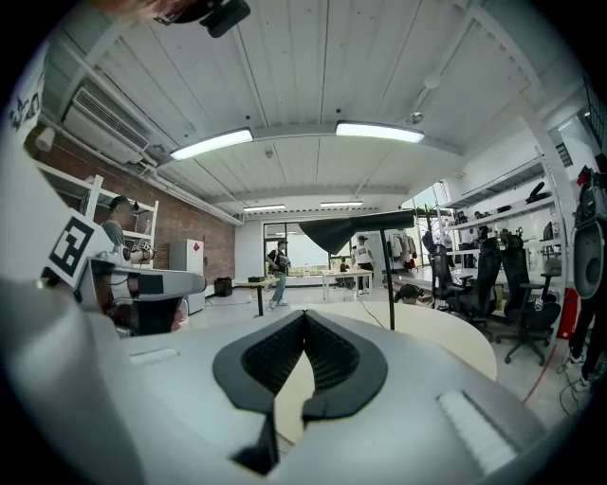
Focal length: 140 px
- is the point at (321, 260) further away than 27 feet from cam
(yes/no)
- No.
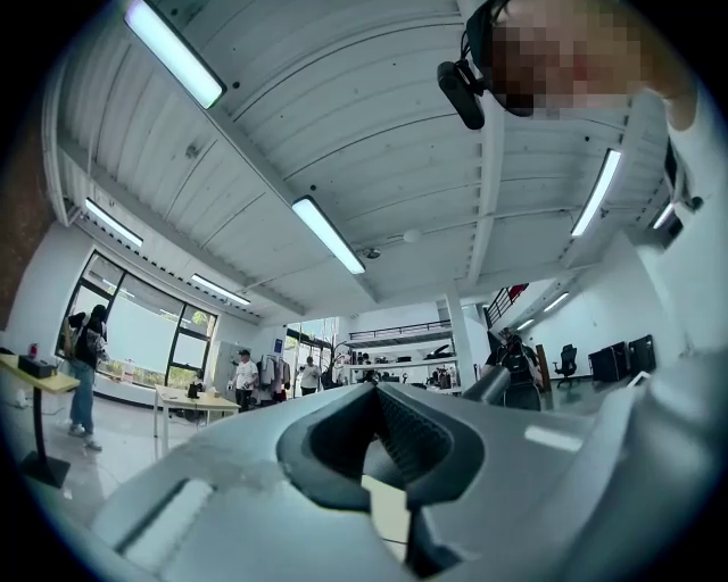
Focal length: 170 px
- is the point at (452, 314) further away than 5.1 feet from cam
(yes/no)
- Yes.
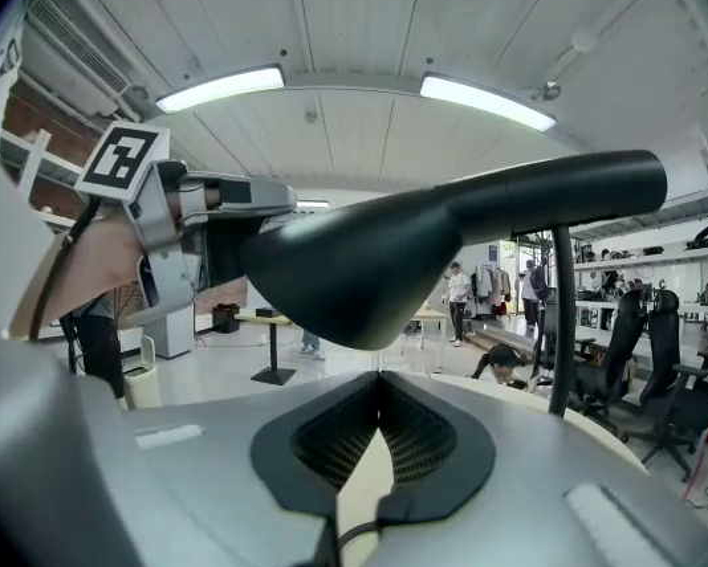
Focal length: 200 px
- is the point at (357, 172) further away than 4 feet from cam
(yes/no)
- Yes.
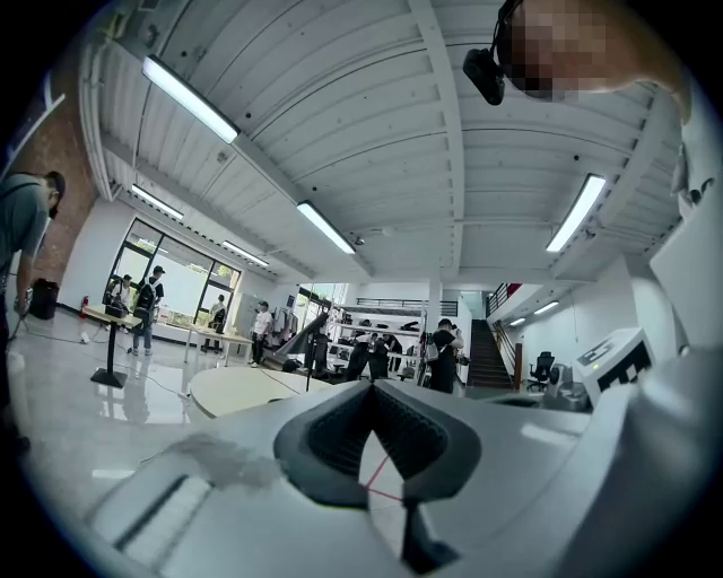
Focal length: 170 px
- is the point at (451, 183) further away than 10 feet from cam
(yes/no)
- No.
